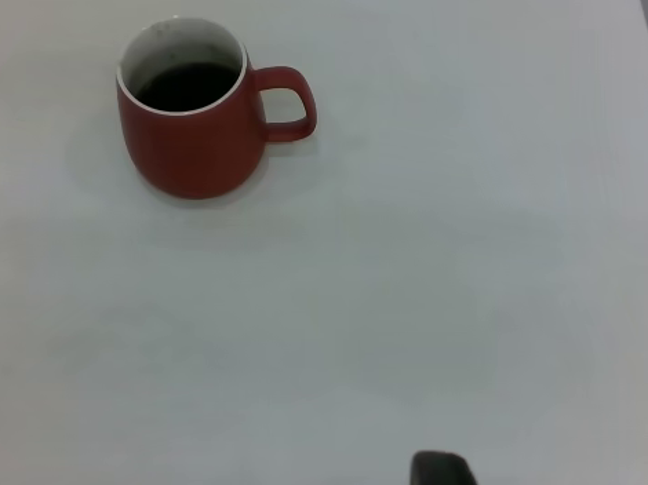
Q1. Find the depth of the red cup at <193, 120>. Report lengths in cm.
A1. 50.4 cm, roughly.

Q2. what depth is pixel <516, 320> at
Report lengths in cm.
A2. 53.3 cm or so.

Q3. How far away from the viewer does pixel <574, 339> sit? Report lengths in cm.
A3. 52.7 cm.

Q4. Camera-to-pixel <317, 183> range? Report lengths in cm.
A4. About 58.4 cm.

